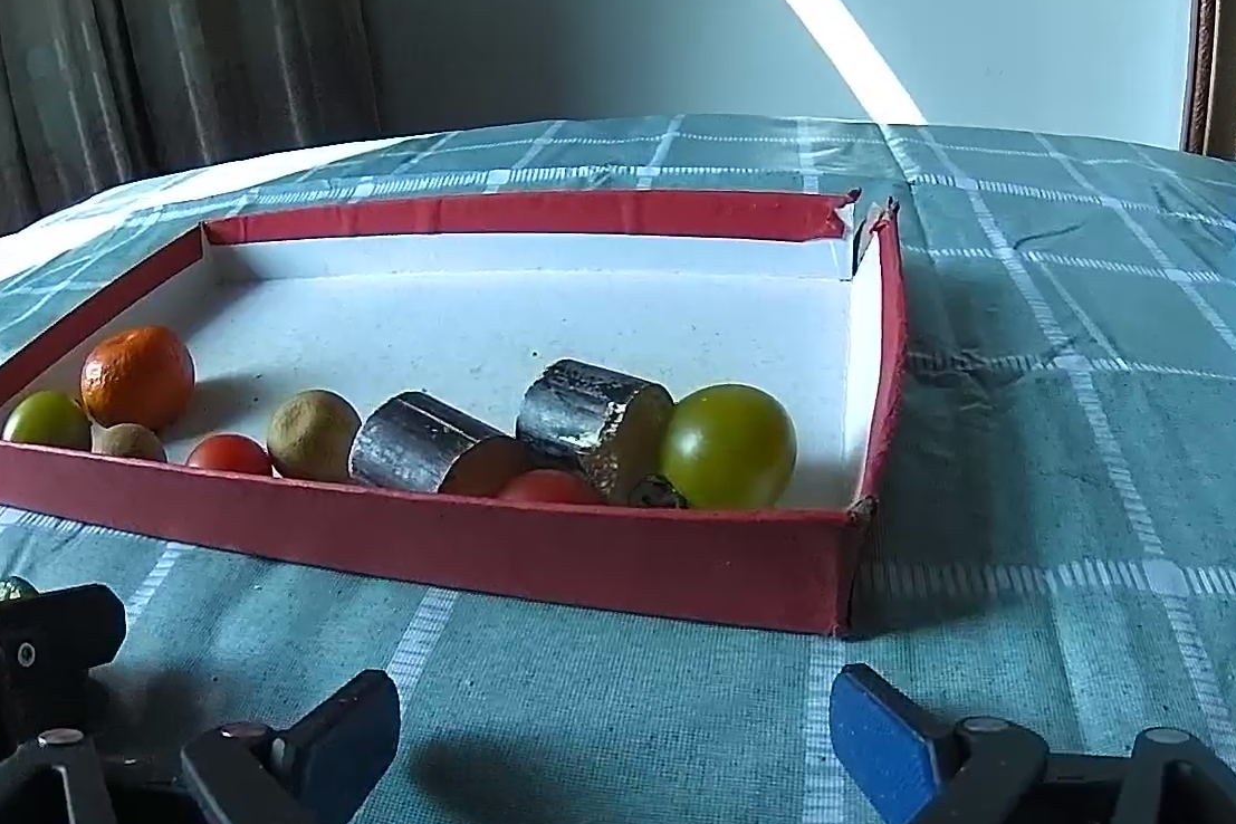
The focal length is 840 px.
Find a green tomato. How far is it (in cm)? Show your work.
Location: (733, 442)
Opposite edges: (662, 447), (795, 447)
Size in pixels = 795 - 662 = 133 px
Physical size ≈ 3.1 cm
Distance = focal length · physical size / size in pixels = 840 · 3.1 / 133 = 19.6 cm
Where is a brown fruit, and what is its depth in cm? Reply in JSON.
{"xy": [310, 432], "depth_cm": 22.0}
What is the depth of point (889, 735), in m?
0.11
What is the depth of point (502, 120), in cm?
120.8
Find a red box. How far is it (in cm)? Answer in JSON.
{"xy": [776, 291], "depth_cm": 30.9}
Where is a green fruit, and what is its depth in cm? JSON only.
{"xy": [44, 418], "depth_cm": 23.6}
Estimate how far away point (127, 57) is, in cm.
86.4
